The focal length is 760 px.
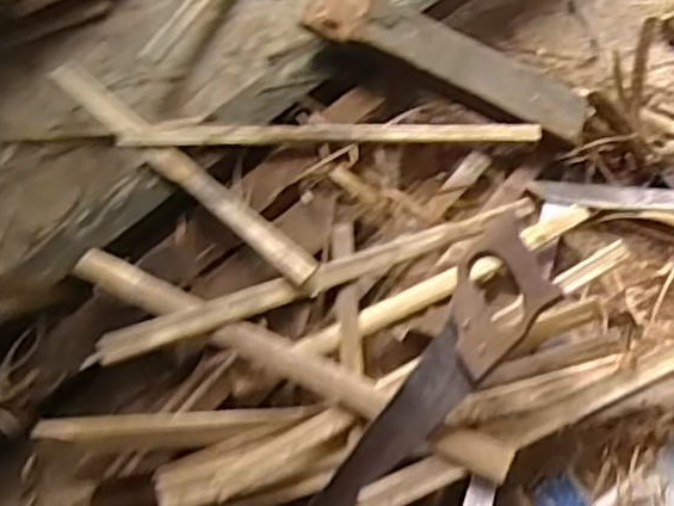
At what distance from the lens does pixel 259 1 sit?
3.293 feet

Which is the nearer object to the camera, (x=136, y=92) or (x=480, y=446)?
(x=480, y=446)

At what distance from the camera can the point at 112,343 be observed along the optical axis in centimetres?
72.1

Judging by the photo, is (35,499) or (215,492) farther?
(35,499)

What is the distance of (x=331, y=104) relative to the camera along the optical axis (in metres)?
0.89

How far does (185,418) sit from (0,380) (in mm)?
196

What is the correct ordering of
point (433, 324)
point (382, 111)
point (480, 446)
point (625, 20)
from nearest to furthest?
point (480, 446)
point (433, 324)
point (382, 111)
point (625, 20)

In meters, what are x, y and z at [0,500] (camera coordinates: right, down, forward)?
(-0.331, 0.244, 0.764)

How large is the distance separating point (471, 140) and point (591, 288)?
208mm

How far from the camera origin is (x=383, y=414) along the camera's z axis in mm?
707

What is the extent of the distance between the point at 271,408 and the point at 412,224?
0.841 feet

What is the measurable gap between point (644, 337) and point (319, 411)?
1.162ft

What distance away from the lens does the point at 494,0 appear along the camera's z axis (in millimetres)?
1025

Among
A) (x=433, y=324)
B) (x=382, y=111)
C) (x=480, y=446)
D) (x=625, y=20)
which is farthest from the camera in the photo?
(x=625, y=20)

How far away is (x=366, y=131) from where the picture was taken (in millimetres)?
852

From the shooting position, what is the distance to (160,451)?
72.4cm

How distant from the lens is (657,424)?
0.74 metres

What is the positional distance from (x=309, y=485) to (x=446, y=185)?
363mm

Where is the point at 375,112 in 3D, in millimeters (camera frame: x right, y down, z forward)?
(44, -161, 878)

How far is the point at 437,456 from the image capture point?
0.69m

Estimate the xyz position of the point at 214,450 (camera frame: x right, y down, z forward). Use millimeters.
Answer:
(-116, 187, 727)

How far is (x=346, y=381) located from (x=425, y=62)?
1.246ft

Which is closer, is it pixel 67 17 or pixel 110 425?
pixel 110 425
